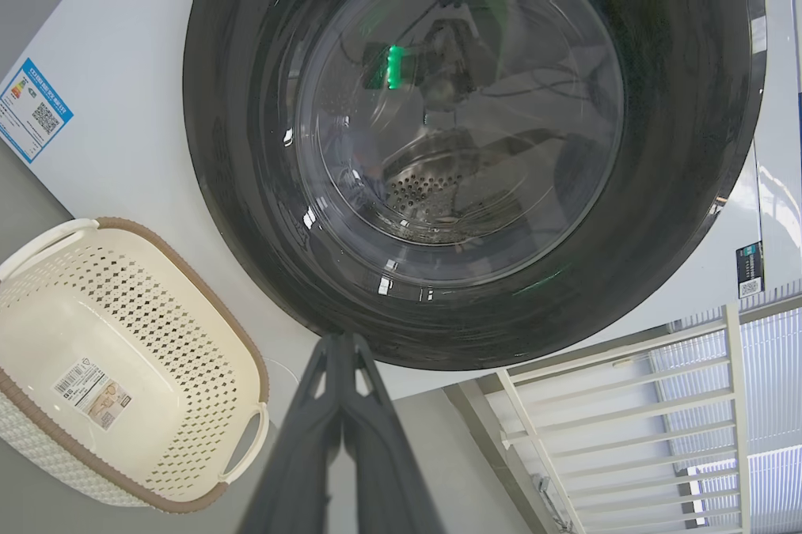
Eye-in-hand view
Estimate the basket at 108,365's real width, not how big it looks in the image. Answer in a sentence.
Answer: For the basket at 108,365, the width is 28.4 cm.
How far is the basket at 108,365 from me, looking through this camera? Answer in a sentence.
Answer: Looking through the camera, the basket at 108,365 is about 46.5 cm away.
